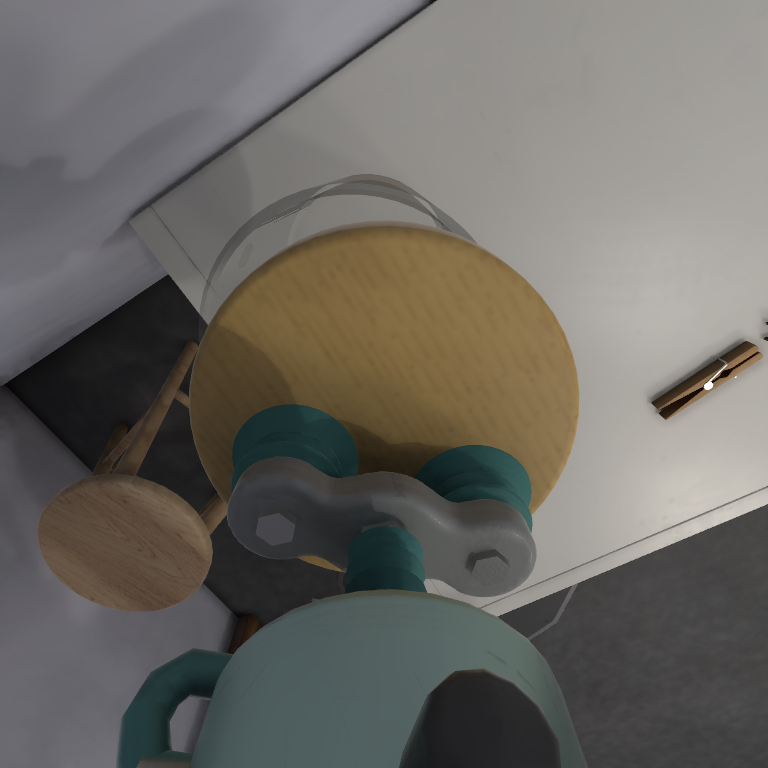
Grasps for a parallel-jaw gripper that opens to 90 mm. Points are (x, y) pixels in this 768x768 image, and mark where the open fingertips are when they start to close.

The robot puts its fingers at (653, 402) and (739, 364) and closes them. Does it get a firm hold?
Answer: No

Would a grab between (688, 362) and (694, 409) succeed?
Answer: Yes

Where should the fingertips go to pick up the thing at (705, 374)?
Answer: [[691, 361], [713, 396]]

